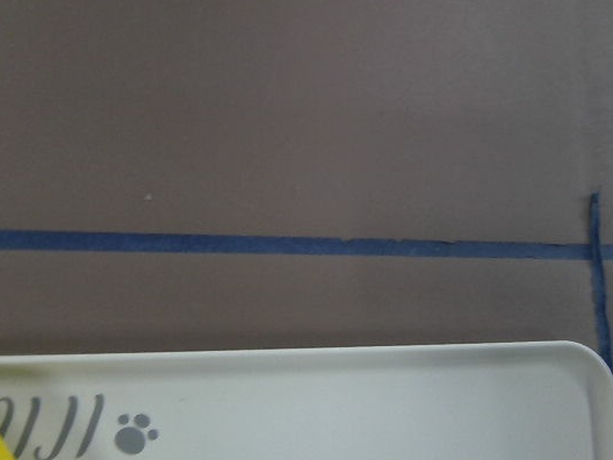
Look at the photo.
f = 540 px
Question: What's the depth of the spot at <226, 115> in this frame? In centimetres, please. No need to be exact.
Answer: 31

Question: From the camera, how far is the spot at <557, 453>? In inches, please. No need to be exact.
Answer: 12

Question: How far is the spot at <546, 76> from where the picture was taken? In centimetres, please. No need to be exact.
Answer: 36

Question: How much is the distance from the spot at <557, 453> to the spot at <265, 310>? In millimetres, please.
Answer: 188

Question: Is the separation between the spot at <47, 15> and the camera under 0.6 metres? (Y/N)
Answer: Y

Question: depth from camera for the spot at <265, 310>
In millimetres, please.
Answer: 288

